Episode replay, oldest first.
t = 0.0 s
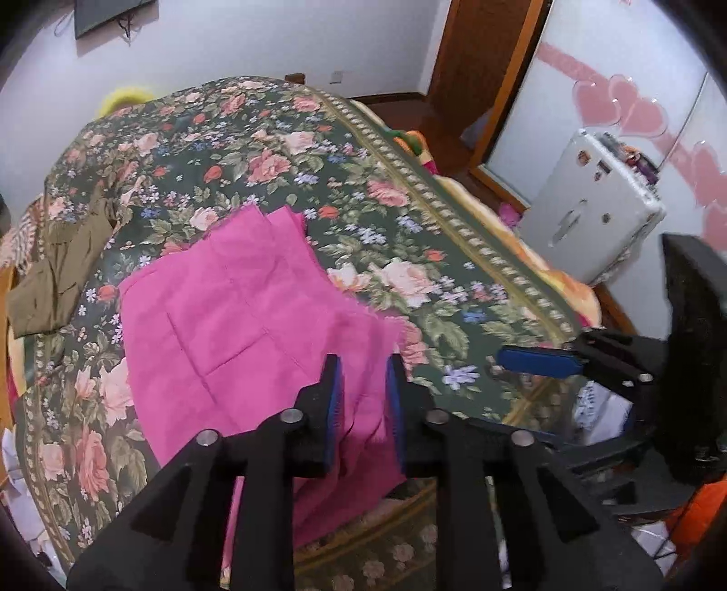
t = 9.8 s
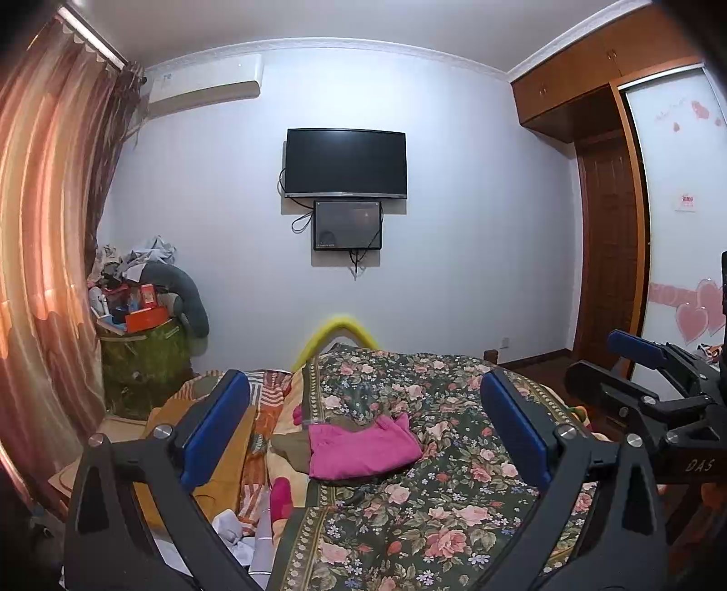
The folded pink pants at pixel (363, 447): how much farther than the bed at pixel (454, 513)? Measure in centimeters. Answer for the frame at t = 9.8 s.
24.4 cm, approximately.
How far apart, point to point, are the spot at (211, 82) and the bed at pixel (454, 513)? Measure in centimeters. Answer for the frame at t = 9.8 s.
I get 222.4 cm.
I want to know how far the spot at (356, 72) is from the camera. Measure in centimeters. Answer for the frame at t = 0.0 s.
Close to 145.3 cm.
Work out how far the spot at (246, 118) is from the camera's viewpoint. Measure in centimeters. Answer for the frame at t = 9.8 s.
Maybe 142.6 cm.
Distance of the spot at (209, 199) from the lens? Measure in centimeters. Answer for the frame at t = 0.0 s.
28.9 cm.
